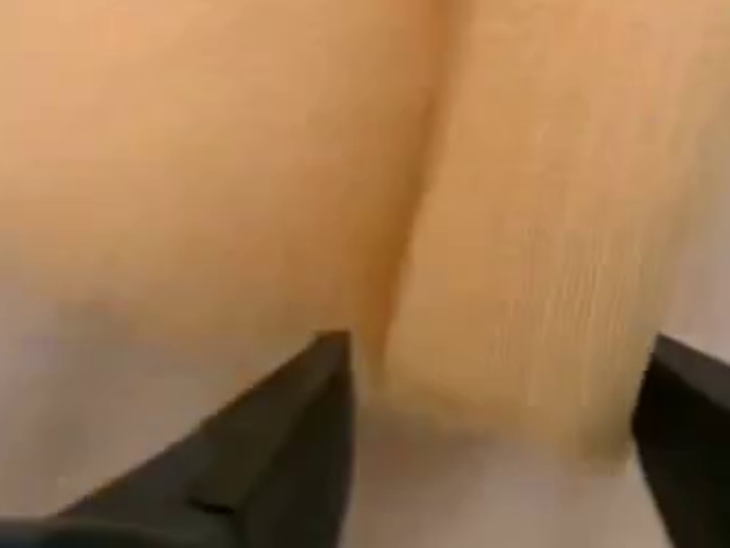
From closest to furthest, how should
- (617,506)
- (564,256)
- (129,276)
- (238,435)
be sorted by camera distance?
(238,435), (564,256), (129,276), (617,506)

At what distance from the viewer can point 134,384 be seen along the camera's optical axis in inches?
4.85

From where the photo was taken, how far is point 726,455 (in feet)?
0.24

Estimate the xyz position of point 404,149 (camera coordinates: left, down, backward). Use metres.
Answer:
(-0.008, -0.024, -0.136)

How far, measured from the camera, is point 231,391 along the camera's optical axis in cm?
12.7

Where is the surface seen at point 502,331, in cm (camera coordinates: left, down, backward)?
(-1.9, 0.8, -9.8)

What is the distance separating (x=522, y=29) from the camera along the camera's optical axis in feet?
0.31

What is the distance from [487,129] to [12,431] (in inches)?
3.43

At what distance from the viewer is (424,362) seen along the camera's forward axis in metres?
0.10

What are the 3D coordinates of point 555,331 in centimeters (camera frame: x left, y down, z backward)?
(-2.6, 0.8, -9.6)

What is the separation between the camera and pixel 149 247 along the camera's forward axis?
0.409 feet

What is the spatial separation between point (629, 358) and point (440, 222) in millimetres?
32

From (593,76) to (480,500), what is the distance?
8.5cm

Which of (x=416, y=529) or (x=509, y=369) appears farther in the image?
(x=416, y=529)

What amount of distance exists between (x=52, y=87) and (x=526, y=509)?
116 mm

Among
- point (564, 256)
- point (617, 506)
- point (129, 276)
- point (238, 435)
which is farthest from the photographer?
point (617, 506)

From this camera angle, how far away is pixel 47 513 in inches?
4.66

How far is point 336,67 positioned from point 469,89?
43mm

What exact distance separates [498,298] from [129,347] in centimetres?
6.3

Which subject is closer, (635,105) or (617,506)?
(635,105)

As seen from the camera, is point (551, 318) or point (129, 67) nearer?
point (551, 318)

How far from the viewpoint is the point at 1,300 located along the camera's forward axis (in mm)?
118

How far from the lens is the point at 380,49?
0.14m
